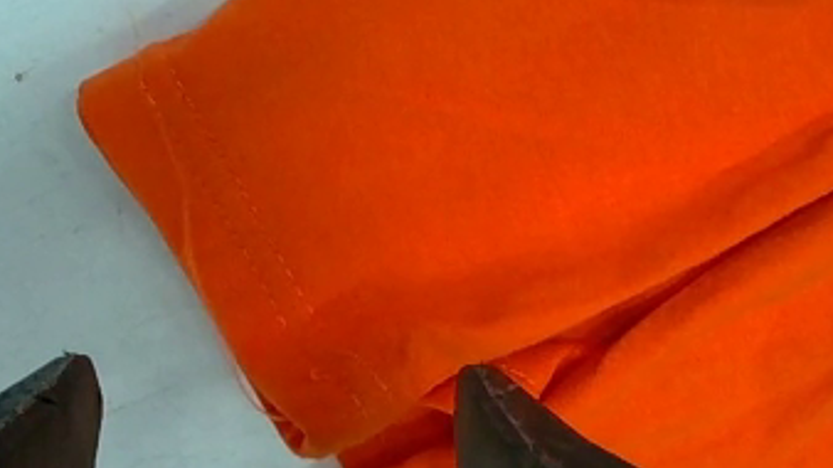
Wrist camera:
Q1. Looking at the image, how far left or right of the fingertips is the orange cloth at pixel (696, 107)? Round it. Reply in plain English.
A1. The left/right gap between the gripper fingers and the orange cloth measures 3 inches right.

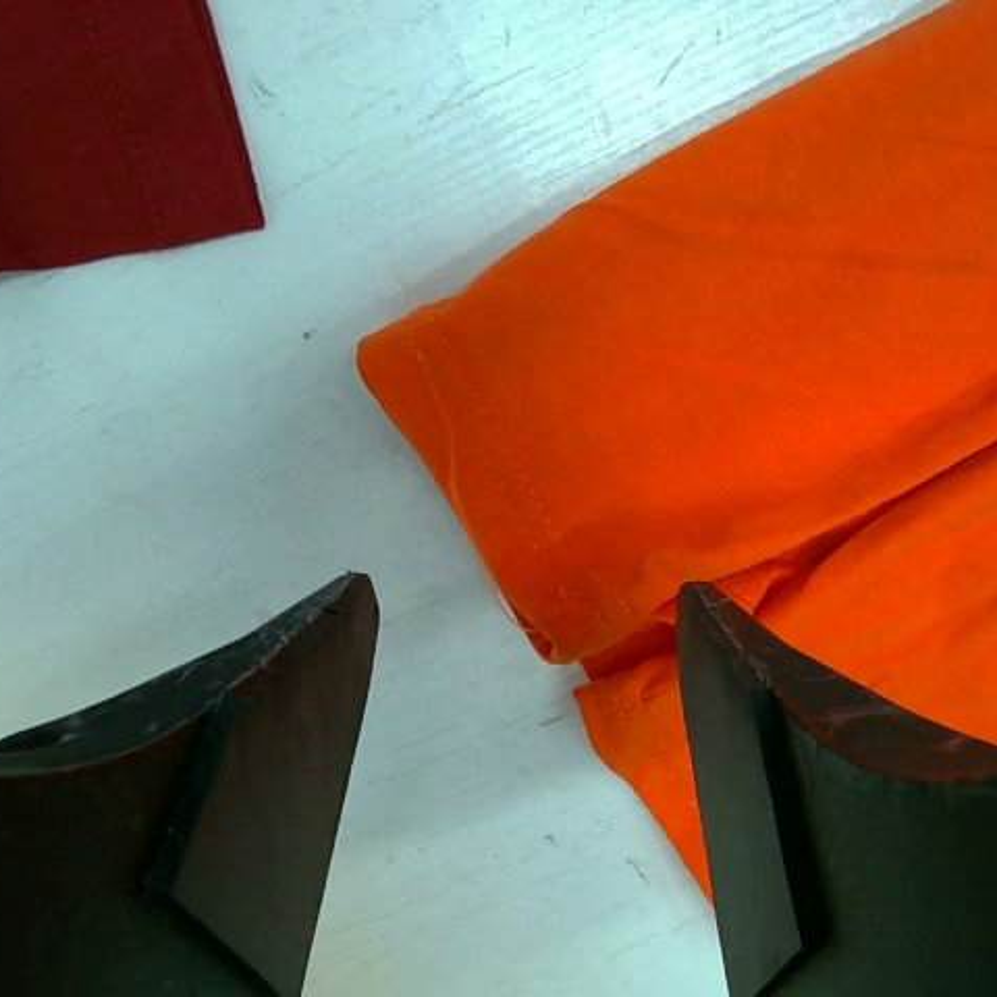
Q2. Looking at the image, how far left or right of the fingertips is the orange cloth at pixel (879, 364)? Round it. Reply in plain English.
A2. The left/right gap between the gripper fingers and the orange cloth measures 3 inches right.

